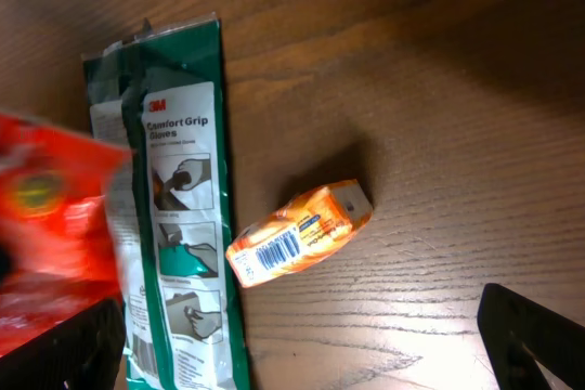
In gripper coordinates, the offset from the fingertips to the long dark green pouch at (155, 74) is ten centimetres to the left, four centimetres up and nineteen centimetres forward.
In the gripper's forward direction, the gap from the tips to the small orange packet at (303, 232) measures eight centimetres.
